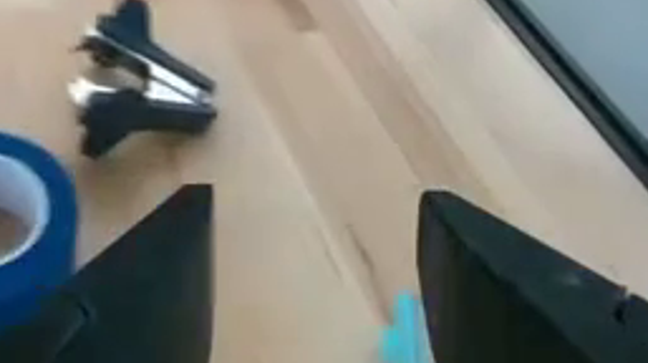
> Does the camera see the spot at 510,6 at a greater distance than the spot at 81,313?
Options: No | Yes
Yes
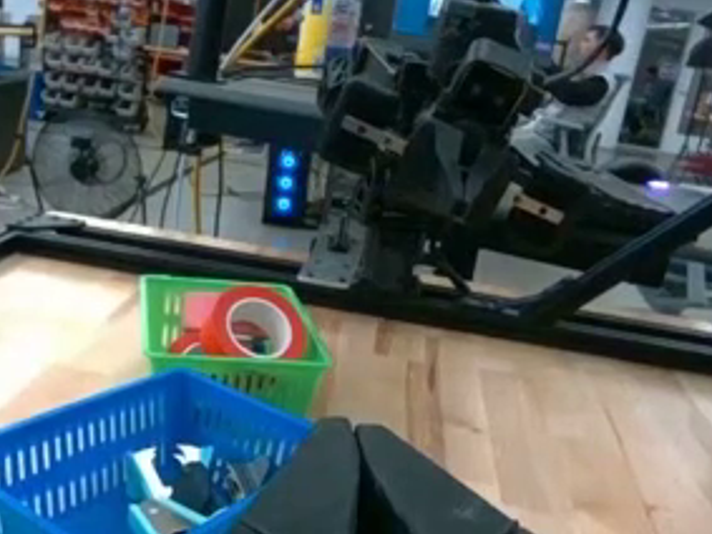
> Does the camera see the spot at 433,409 at a greater distance than the spot at 96,99?
Options: Yes | No
No
